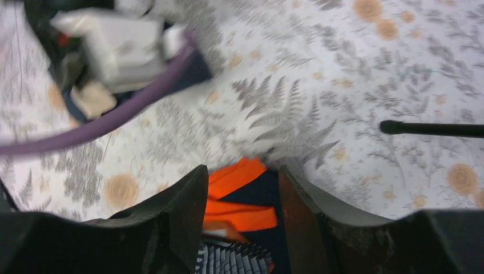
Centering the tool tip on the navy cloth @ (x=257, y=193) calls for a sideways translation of 0.6 inches right.
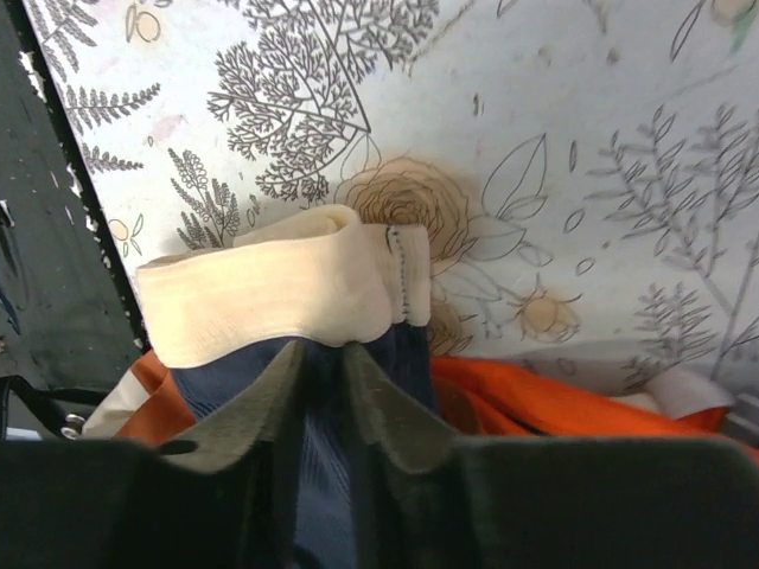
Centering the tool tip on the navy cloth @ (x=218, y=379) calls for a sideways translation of 1.3 inches left.
